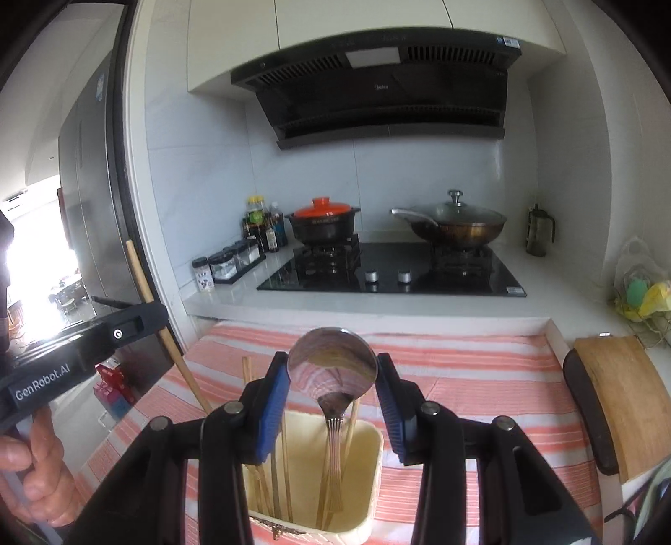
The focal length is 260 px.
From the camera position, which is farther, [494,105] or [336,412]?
[494,105]

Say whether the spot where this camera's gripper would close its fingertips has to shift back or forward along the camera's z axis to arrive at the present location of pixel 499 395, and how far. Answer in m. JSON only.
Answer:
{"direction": "forward", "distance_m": 0.224}

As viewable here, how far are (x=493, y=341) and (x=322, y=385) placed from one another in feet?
1.693

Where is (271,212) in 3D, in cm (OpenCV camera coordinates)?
(-26.0, -33.5, 106.8)

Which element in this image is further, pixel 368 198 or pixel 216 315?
pixel 368 198

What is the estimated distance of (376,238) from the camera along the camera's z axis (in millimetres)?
1064

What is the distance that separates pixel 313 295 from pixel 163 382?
0.444 meters

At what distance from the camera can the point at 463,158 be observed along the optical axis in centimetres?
81.8

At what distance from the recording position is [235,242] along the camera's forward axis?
1011mm

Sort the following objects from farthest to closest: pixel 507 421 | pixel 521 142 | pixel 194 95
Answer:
pixel 521 142 → pixel 194 95 → pixel 507 421

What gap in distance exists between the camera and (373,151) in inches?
36.23

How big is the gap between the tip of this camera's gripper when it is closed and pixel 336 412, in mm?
29

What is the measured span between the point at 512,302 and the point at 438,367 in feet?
0.870

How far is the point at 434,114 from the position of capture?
2.299ft

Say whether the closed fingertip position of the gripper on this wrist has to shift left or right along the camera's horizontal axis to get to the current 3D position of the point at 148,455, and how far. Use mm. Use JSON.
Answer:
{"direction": "left", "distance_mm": 60}

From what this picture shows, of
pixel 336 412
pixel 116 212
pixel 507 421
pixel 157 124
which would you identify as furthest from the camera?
pixel 116 212

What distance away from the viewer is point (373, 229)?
3.496ft

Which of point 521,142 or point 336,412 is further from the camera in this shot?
point 521,142

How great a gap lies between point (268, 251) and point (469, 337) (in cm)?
87.1

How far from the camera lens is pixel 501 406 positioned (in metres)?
0.330

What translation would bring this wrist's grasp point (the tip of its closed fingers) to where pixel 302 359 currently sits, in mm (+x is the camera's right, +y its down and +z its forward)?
(-14, -4, -14)

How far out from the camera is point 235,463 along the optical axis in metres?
0.057

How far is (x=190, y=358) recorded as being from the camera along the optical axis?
560mm

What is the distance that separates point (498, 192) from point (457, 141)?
261mm

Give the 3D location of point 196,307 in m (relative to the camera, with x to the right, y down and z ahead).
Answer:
(-0.429, 0.056, 0.738)

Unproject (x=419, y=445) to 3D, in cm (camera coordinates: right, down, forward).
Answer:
(2.9, 5.1, 7.0)

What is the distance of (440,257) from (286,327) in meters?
0.474
